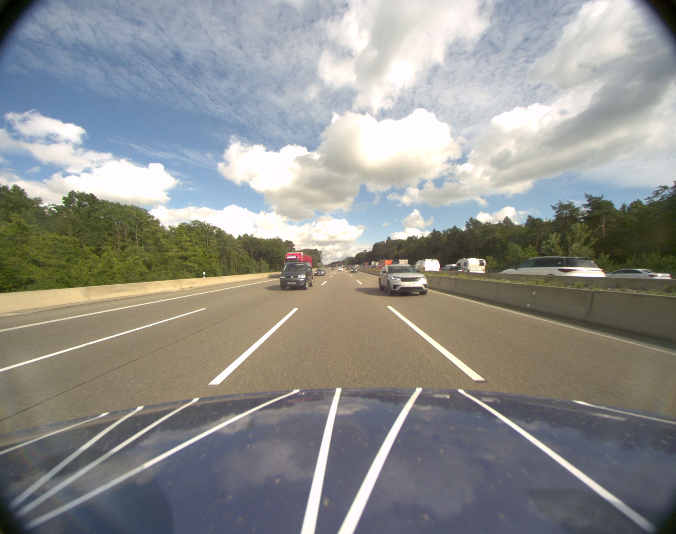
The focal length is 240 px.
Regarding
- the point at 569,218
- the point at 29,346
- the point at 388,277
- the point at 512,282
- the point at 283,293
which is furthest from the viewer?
the point at 569,218

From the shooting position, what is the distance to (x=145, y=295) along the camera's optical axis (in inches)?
604

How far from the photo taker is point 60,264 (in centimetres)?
3526

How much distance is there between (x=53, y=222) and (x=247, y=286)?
55609 mm

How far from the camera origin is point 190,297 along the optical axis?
14.8m

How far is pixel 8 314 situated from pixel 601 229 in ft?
253

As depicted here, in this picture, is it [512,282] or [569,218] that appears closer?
[512,282]

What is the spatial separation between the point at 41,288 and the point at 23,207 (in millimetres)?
43585

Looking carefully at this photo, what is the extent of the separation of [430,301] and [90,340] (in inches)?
446

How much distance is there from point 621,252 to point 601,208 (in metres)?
13.1

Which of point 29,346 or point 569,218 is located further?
point 569,218

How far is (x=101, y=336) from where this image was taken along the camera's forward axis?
20.5 feet

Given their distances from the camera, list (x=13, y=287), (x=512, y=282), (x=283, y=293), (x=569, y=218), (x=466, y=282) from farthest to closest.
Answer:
(x=569, y=218), (x=13, y=287), (x=283, y=293), (x=466, y=282), (x=512, y=282)

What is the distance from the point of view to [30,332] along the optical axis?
6.93 metres

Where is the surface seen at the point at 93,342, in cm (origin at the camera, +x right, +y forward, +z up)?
(-601, 580, -177)

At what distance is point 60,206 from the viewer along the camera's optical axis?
58.6 metres

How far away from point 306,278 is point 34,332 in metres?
11.8

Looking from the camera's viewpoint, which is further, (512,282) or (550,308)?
(512,282)

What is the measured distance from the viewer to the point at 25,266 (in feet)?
91.2

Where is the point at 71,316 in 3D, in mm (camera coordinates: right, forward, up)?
(-10360, 9195, -1820)

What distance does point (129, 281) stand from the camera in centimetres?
3959

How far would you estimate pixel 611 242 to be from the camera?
45.2 m

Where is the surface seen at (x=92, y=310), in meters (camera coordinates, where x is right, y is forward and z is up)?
(-11.05, 10.65, -1.82)
